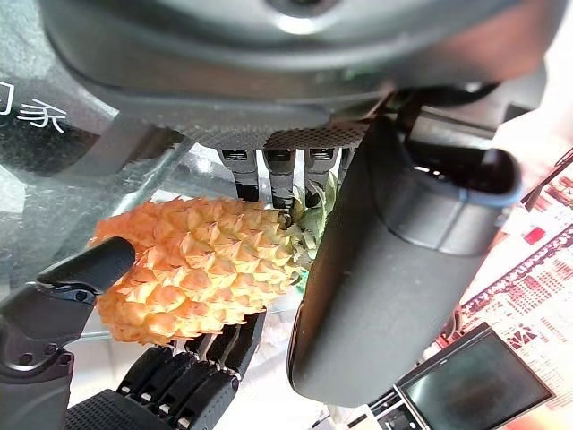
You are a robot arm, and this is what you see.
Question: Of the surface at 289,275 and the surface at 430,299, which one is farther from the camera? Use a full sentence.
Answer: Of the two, the surface at 430,299 and the surface at 289,275, the farther is the surface at 289,275.

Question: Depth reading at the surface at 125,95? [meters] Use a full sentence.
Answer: The range from the camera to the surface at 125,95 is 0.055 m.

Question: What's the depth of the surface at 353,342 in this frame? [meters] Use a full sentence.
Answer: From the viewpoint of this photo, the surface at 353,342 is 0.071 m away.

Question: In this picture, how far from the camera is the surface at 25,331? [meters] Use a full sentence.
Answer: The surface at 25,331 appears at a camera distance of 0.113 m.

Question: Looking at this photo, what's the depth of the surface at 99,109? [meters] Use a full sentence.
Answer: The surface at 99,109 appears at a camera distance of 0.211 m.

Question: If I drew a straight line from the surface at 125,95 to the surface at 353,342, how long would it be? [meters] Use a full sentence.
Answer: The straight-line distance between the surface at 125,95 and the surface at 353,342 is 0.076 m.

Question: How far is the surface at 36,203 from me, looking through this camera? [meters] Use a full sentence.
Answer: The scene depth at the surface at 36,203 is 0.239 m.

